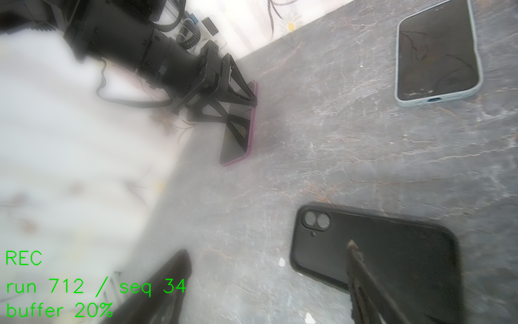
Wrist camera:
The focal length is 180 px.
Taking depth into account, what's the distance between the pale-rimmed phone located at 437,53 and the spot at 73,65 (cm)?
It comes to 72.0 centimetres.

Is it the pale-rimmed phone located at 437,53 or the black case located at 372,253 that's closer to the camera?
Going with the black case.

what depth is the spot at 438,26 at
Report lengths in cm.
The camera is 23.9 centimetres from the spot at 438,26.

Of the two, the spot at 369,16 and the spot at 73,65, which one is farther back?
Looks like the spot at 73,65.

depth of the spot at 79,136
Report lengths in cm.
I'd say 45.6 centimetres.

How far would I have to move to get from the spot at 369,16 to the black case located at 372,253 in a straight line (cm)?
It's about 37.7 centimetres.

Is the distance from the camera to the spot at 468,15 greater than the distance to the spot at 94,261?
No

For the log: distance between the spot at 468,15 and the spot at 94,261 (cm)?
approx 84.5 centimetres

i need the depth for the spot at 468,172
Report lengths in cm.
Roughly 17.0 centimetres.

